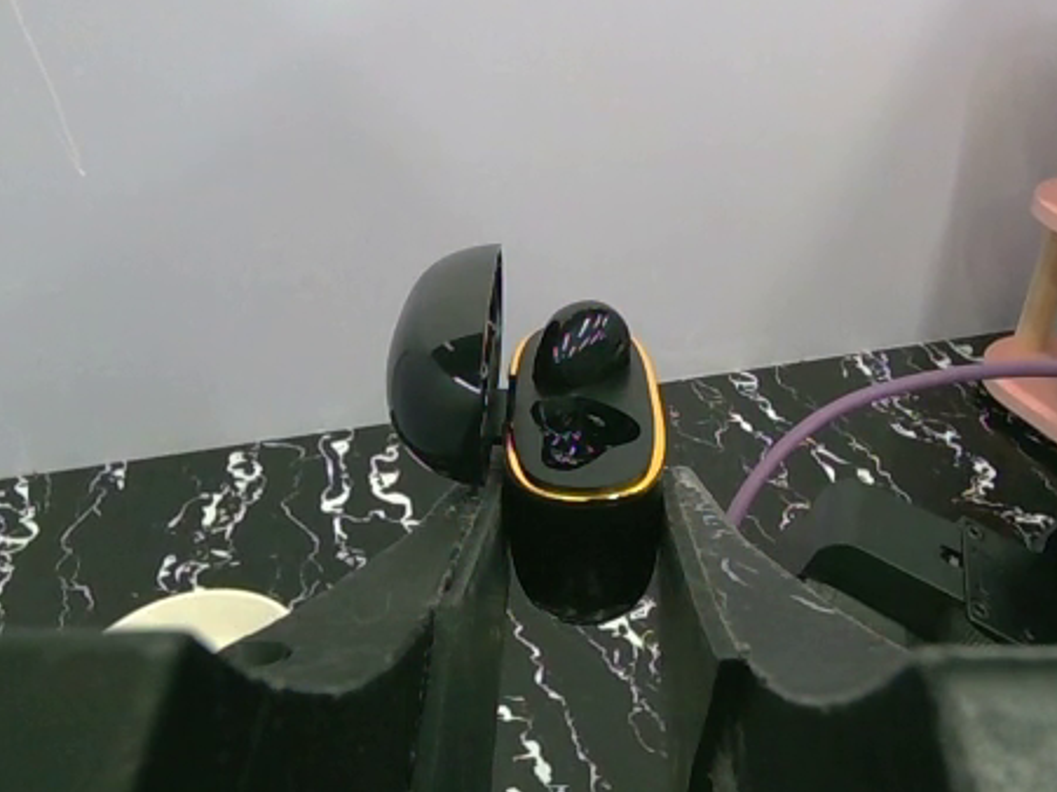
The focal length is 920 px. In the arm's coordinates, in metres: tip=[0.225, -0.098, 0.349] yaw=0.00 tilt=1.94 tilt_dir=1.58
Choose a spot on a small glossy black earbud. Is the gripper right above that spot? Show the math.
Small glossy black earbud: pixel (587, 343)
Going straight down, the gripper lands at: (582, 483)
Offset right in the picture: about 0.000 m
Offset up in the picture: about 0.008 m
Picture right, in the arm's axes = (cos(yaw), sin(yaw)) = (cos(0.00), sin(0.00)) = (1.000, 0.000)
Picture up, in the arm's axes = (-sin(yaw), cos(yaw)) = (0.000, 1.000)
Move = offset right * picture right + offset up * picture up = 0.000 * (1.000, 0.000) + 0.008 * (0.000, 1.000) = (0.000, 0.008) m
New position = tip + move = (0.225, -0.098) + (0.000, 0.008) = (0.225, -0.090) m
Length of the move = sqrt(0.000^2 + 0.008^2) = 0.008 m
Lined up (within 0.02 m)? 0.008 < 0.02, so yes
